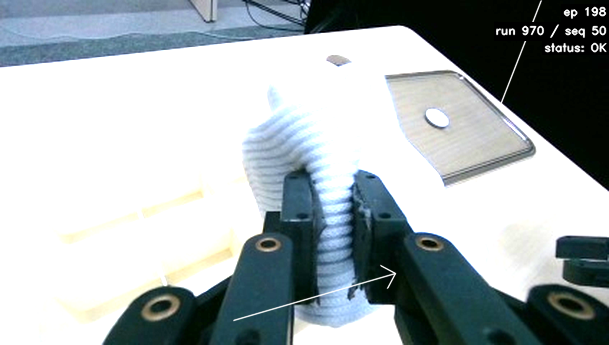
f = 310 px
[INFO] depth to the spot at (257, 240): 7.0 centimeters.
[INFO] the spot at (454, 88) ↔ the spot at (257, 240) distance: 57.2 centimeters.
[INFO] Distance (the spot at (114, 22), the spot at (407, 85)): 162.7 centimeters.
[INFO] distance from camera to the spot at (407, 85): 50.9 centimeters.
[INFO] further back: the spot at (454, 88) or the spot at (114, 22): The spot at (114, 22).
